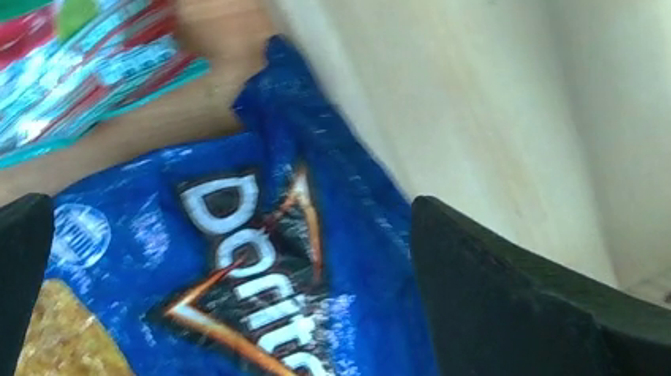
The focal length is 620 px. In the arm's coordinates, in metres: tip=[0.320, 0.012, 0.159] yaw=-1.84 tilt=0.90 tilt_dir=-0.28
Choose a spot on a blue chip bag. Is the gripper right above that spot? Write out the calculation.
Blue chip bag: at (225, 357)
Going straight down, the gripper lands at: (237, 184)
Gap right in the picture ≈ -0.005 m
Gap up in the picture ≈ -0.075 m
Picture right, in the arm's axes = (cos(yaw), sin(yaw)) = (cos(-1.84), sin(-1.84)) = (-0.266, -0.964)
Picture up, in the arm's axes = (-sin(yaw), cos(yaw)) = (0.964, -0.266)
Move = gap right × picture right + gap up × picture up = -0.005 × (-0.266, -0.964) + (-0.075) × (0.964, -0.266) = (-0.071, 0.025) m
Target = tip + move = (0.320, 0.012) + (-0.071, 0.025) = (0.249, 0.037) m
Distance to move = √((-0.071)² + 0.025²) = 0.075 m
Lined up (within 0.02 m)? 0.075 ≥ 0.02, so no
